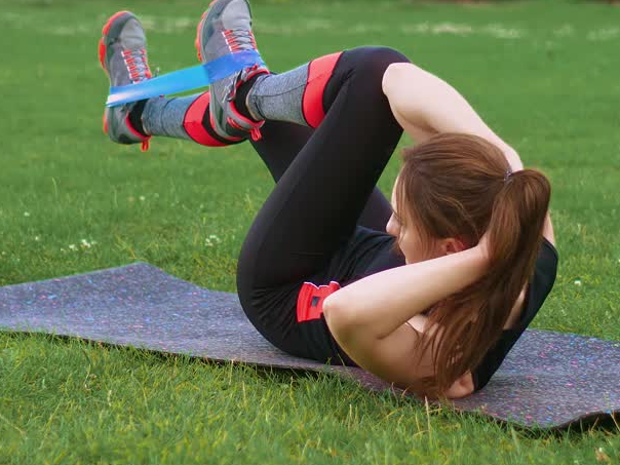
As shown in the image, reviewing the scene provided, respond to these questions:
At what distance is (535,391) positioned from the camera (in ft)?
12.9

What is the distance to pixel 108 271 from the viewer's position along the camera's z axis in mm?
5632

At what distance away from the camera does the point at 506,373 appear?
424 cm

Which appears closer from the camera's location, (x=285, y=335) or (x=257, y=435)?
(x=257, y=435)

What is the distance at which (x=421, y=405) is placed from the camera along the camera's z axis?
3.85 metres

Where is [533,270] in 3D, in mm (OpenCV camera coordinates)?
(663, 113, 3609)

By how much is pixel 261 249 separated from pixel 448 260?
2.93ft

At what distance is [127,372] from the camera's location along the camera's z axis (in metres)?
4.20

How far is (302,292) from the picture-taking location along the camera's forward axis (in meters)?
4.21

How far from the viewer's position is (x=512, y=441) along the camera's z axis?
3.50m

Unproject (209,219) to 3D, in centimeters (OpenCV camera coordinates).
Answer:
(-57, -8, 708)

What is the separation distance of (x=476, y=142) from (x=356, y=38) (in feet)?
60.6

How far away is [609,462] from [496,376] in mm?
909

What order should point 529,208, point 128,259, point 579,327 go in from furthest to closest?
point 128,259, point 579,327, point 529,208

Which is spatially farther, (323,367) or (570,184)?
(570,184)

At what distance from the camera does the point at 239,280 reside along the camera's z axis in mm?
4358

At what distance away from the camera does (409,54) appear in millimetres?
18046

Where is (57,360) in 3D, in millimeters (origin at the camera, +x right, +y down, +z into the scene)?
(-873, 445, 4300)

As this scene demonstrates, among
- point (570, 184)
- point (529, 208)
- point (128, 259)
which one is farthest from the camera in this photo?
point (570, 184)

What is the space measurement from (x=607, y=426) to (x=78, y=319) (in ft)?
7.27

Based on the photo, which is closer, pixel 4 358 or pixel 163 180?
pixel 4 358

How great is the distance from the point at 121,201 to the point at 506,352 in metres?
4.14

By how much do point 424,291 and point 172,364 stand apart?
3.85ft
